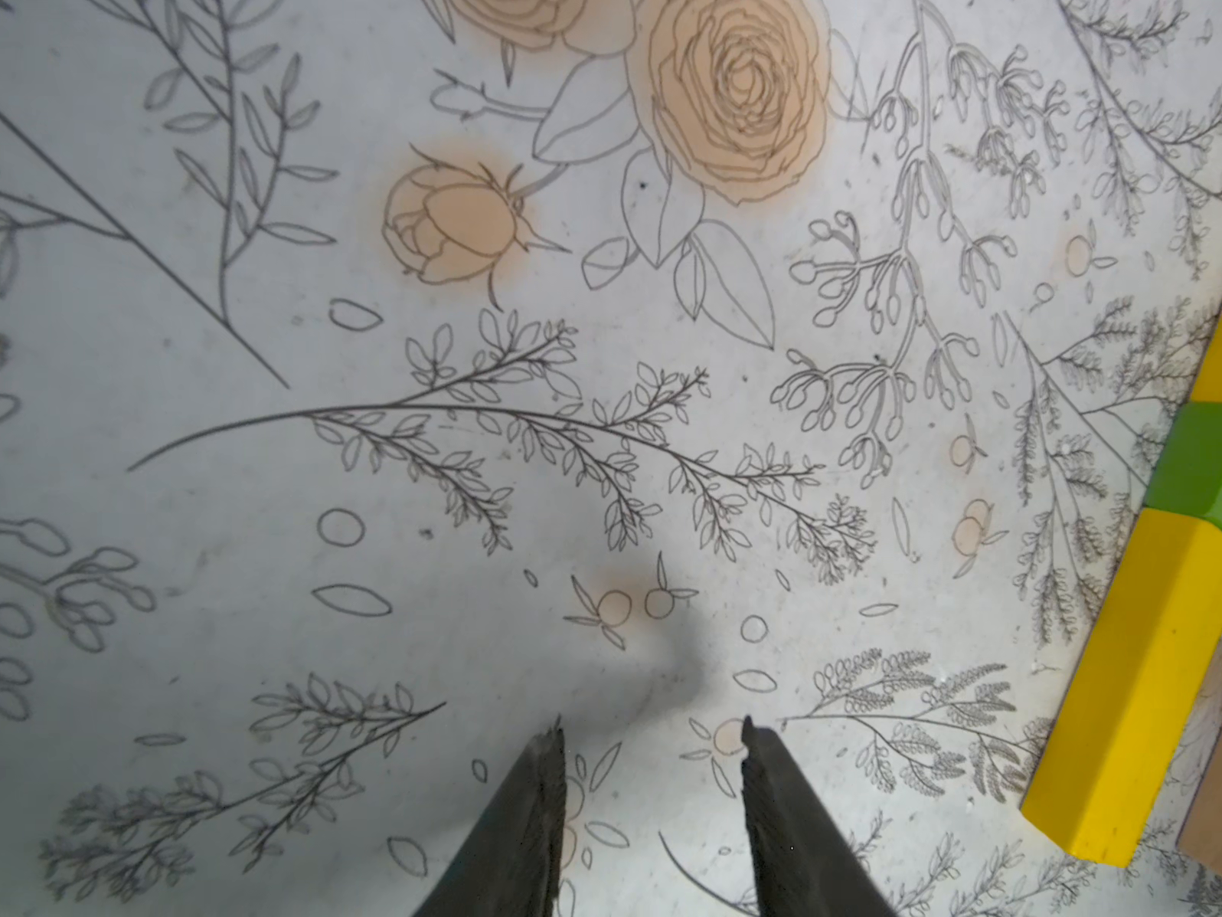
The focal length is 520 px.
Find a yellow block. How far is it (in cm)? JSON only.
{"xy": [1174, 589], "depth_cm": 13.6}
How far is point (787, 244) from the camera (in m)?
0.100
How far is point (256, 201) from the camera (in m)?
0.072
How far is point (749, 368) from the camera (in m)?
0.101
